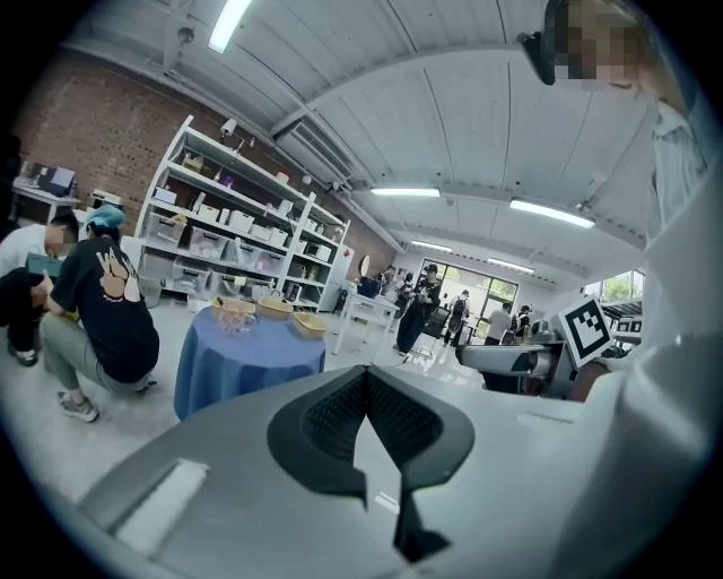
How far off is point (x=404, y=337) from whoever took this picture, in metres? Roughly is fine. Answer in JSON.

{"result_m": 2.8}

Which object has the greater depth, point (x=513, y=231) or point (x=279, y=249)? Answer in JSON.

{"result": "point (x=513, y=231)"}

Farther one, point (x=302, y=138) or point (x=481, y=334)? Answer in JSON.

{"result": "point (x=481, y=334)"}

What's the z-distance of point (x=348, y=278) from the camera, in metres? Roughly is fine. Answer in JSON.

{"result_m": 4.7}

